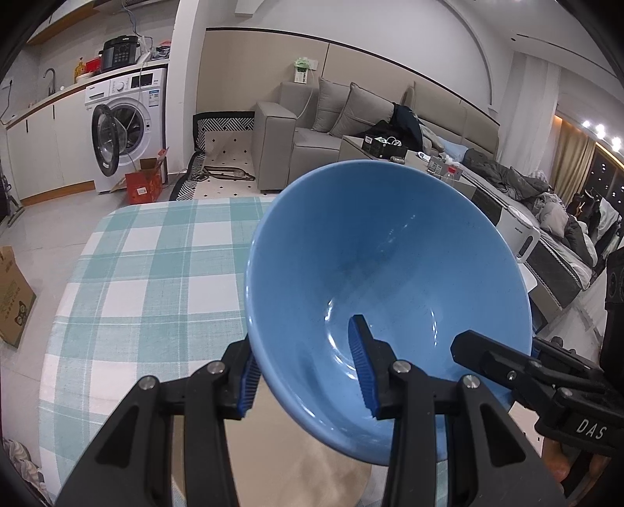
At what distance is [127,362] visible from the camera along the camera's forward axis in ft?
0.714

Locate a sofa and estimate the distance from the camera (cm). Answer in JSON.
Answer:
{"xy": [312, 136], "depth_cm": 156.0}

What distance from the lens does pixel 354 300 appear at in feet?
0.554

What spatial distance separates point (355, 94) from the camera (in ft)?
4.540

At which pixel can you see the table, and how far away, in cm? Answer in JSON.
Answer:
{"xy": [156, 265], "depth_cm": 34.9}

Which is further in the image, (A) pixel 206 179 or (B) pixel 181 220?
(A) pixel 206 179

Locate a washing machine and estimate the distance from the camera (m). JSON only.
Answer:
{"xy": [125, 128], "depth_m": 1.009}

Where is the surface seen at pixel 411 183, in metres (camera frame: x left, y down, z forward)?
(-0.070, -0.053, 0.150)

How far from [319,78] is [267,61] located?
459 millimetres

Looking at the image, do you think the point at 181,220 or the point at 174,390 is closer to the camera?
the point at 174,390

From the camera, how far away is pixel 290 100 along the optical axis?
161.7 centimetres

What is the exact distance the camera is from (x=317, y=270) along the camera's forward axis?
15.3cm

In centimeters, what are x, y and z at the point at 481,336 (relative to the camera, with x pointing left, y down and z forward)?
(-8.8, 3.9, 9.5)

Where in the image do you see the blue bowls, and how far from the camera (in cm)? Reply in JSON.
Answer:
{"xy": [390, 272], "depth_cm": 17.4}

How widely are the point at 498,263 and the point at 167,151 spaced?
1754 mm

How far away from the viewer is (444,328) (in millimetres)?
150

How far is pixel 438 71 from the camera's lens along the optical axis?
5.588 ft

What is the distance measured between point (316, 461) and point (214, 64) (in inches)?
88.36

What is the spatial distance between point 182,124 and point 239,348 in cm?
164.6

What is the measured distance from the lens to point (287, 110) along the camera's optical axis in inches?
53.45

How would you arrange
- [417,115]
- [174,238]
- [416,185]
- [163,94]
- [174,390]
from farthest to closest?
[417,115] > [163,94] > [174,238] > [416,185] > [174,390]
